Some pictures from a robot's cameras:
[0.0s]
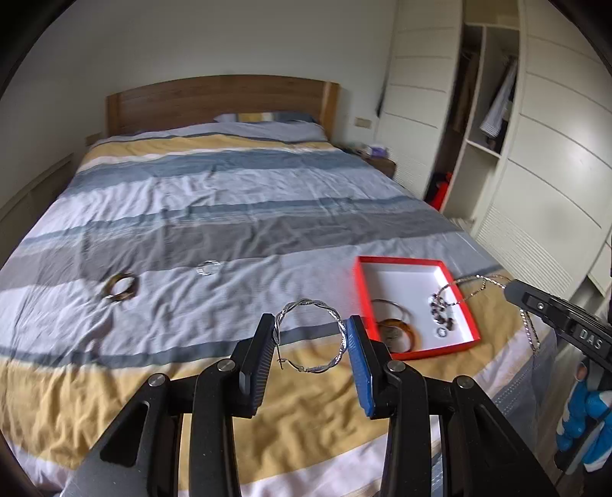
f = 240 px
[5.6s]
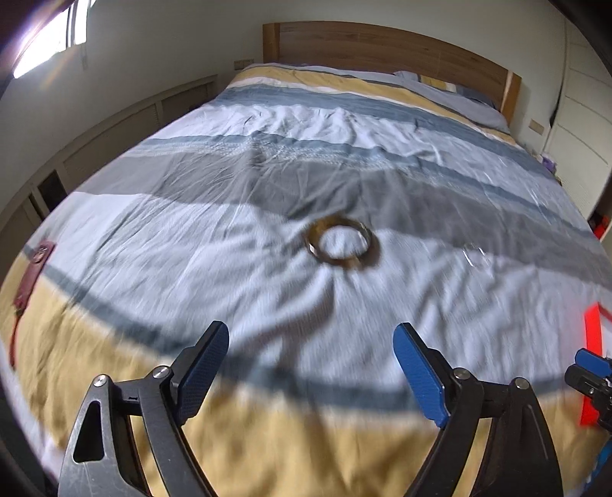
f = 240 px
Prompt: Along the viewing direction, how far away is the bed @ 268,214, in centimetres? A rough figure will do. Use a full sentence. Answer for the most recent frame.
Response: The distance between the camera and the bed @ 268,214 comes out to 28 centimetres.

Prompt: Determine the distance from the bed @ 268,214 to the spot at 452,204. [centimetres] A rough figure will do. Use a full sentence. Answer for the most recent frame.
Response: Measured point to point, the bed @ 268,214 and the spot at 452,204 are 29 centimetres apart.

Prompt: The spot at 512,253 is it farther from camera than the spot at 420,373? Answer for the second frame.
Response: yes

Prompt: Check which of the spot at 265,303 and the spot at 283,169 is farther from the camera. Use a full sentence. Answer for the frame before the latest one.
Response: Of the spot at 265,303 and the spot at 283,169, the one with the larger depth is the spot at 283,169.

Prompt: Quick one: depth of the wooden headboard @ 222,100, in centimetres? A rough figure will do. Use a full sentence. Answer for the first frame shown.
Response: The range from the camera to the wooden headboard @ 222,100 is 134 centimetres.

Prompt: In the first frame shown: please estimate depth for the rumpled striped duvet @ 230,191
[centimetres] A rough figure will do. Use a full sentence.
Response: The camera depth at the rumpled striped duvet @ 230,191 is 71 centimetres.

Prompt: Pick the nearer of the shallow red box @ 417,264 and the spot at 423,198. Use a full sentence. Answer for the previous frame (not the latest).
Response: Of the shallow red box @ 417,264 and the spot at 423,198, the shallower in depth is the shallow red box @ 417,264.

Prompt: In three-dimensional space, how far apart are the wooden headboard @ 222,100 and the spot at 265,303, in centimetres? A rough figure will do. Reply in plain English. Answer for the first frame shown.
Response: Straight-line distance, the wooden headboard @ 222,100 to the spot at 265,303: 167 centimetres.

